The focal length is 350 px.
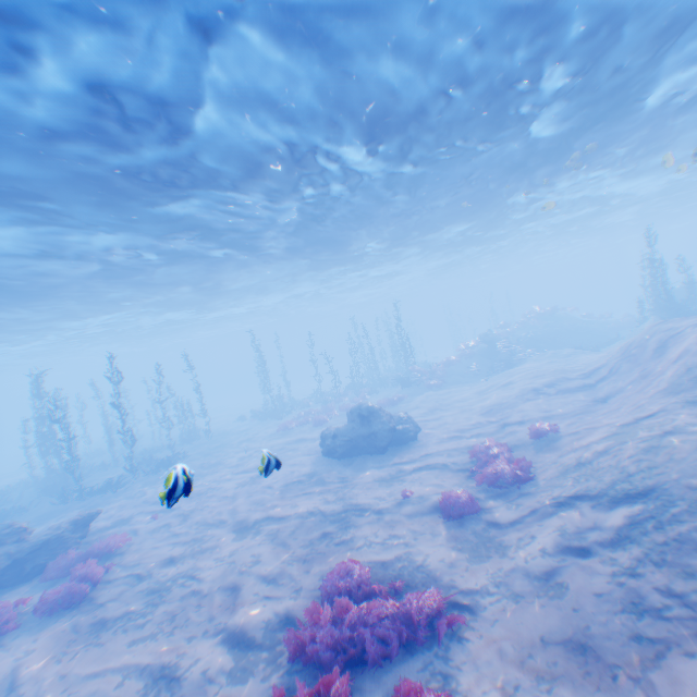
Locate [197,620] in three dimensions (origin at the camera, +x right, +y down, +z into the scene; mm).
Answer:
(-3473, 6256, 8023)

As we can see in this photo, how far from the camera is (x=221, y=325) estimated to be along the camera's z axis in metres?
56.9

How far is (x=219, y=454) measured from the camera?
23422 mm

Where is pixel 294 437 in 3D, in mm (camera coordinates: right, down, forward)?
(-3640, 5993, 23531)

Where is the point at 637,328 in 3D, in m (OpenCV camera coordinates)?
(21.87, -1.52, 26.36)

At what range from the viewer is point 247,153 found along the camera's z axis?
40.1 ft

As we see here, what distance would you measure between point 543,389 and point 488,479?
9474 millimetres

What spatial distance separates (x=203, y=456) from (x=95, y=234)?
49.3 feet

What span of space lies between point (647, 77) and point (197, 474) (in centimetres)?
2730

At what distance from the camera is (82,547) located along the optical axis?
1350cm

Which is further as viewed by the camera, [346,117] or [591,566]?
[346,117]

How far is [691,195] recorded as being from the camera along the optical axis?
37.5 meters

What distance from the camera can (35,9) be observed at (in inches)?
252

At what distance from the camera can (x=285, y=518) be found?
12023mm

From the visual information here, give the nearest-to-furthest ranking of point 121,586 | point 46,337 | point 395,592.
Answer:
point 395,592
point 121,586
point 46,337

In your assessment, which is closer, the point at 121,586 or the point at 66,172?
the point at 121,586

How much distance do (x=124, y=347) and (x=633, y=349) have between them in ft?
215

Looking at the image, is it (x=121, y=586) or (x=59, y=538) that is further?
(x=59, y=538)

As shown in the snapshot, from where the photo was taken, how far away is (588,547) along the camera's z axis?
688 centimetres

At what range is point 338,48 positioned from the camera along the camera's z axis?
28.7 feet

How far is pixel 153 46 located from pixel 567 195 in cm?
2894

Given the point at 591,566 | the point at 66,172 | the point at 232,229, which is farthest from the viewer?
the point at 232,229

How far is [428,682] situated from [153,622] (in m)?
6.67
